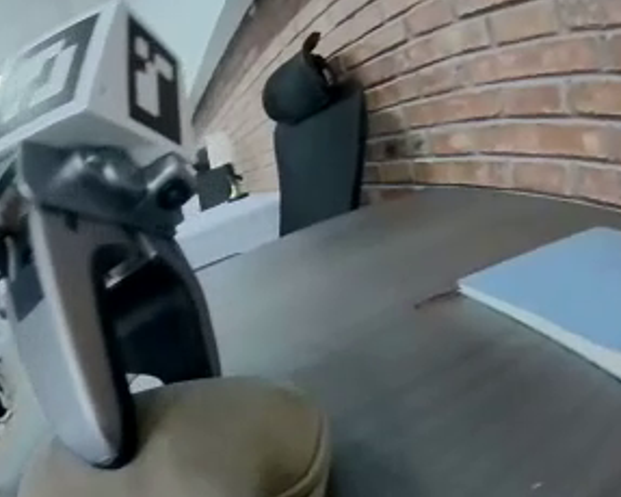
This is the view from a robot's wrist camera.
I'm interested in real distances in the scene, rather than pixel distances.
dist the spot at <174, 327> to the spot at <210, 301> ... 23.2cm
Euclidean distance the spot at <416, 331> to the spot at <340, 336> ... 5.5cm
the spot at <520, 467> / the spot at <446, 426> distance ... 3.9cm
